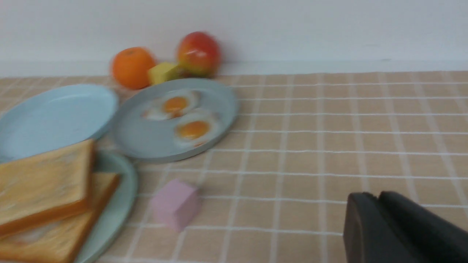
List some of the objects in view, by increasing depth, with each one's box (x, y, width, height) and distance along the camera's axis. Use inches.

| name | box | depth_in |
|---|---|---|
| pink block | [150, 179, 51, 53] | 13.1 |
| toast bread slice | [0, 173, 120, 90] | 13.1 |
| toast bread slice | [0, 140, 94, 97] | 13.6 |
| green plate | [75, 150, 63, 113] | 14.1 |
| fried egg | [174, 108, 46, 40] | 18.3 |
| gray plate | [110, 79, 128, 84] | 18.5 |
| fried egg | [142, 89, 58, 31] | 20.2 |
| light blue plate | [0, 84, 118, 79] | 20.8 |
| red apple | [177, 31, 44, 46] | 21.2 |
| orange fruit | [111, 47, 46, 42] | 21.4 |
| yellow block | [148, 62, 34, 23] | 21.6 |

